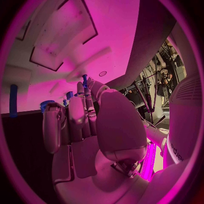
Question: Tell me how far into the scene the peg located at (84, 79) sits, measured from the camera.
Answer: Approximately 12.2 cm.

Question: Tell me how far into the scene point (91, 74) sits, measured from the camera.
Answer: Approximately 13.1 cm.

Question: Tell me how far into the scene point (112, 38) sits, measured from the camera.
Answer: Approximately 6.7 cm.

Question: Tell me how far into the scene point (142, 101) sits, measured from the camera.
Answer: Approximately 135.4 cm.

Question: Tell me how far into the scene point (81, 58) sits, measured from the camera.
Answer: Approximately 8.5 cm.

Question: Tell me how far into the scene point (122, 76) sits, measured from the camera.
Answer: Approximately 26.0 cm.

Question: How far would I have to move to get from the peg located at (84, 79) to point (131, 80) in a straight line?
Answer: About 40.7 cm.

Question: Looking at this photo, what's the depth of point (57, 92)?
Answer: It's 13.1 cm away.

